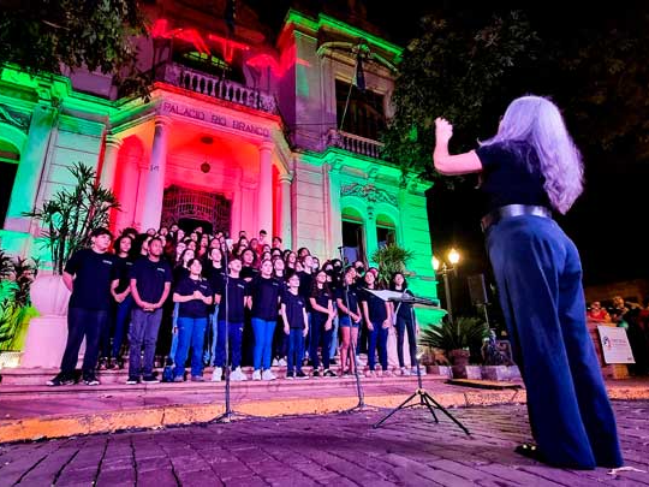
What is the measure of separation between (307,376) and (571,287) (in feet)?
16.8

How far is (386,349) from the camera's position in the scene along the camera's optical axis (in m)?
7.92

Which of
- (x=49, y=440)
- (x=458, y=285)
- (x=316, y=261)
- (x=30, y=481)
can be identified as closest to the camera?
(x=30, y=481)

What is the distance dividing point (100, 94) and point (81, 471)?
12.4 metres

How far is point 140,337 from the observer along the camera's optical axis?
5259mm

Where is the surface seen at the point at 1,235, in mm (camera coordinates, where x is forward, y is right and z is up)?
(8858, -8206, 214)

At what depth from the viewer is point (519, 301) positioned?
6.39 feet

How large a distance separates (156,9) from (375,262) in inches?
487

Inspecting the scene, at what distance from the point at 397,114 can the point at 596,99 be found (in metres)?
5.43

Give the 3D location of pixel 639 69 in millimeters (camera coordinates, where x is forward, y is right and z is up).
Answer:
(9204, 7341, 4077)

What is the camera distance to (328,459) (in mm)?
1973

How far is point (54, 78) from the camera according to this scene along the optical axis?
968 cm

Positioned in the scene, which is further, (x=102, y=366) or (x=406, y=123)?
(x=406, y=123)

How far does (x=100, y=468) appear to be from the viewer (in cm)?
192

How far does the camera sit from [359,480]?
1639 millimetres

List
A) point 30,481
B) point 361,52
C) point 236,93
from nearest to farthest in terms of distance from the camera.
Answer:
point 30,481 → point 236,93 → point 361,52

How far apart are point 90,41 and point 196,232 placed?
393 cm

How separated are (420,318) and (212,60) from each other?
12.5 m

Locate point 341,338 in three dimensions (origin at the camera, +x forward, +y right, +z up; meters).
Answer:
(7.40, 0.33, -1.89)

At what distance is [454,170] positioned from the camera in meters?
2.27

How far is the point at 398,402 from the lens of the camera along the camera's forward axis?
463 centimetres

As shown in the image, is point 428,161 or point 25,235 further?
point 428,161

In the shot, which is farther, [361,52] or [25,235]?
[361,52]
